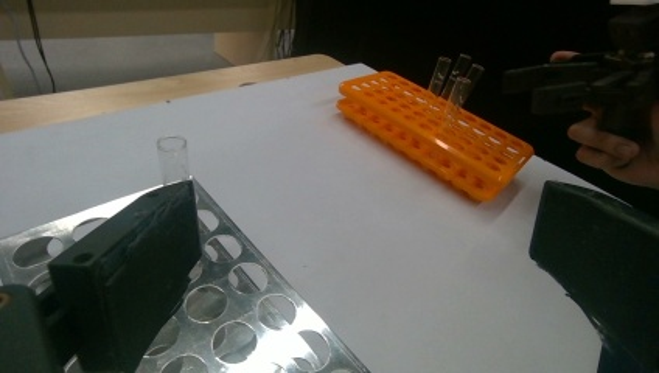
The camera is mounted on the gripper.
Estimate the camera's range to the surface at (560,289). 31.2 cm.
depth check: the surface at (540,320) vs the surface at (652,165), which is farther The surface at (652,165).
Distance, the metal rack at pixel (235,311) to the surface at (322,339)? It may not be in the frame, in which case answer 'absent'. 4.2 cm.
